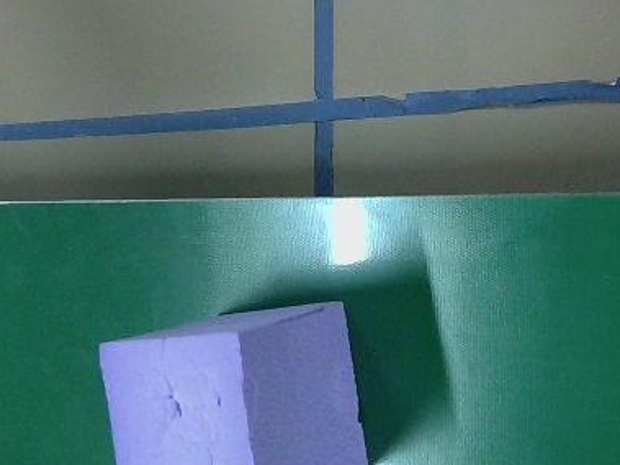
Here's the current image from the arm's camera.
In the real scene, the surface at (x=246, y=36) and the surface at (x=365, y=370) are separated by 0.183m, point to point.
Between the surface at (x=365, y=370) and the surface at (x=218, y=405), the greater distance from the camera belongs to the surface at (x=365, y=370).
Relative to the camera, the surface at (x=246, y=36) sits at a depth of 0.371m.
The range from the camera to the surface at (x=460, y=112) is 0.316m.
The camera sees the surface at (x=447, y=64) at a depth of 0.318m.
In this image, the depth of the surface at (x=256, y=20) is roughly 0.367m.
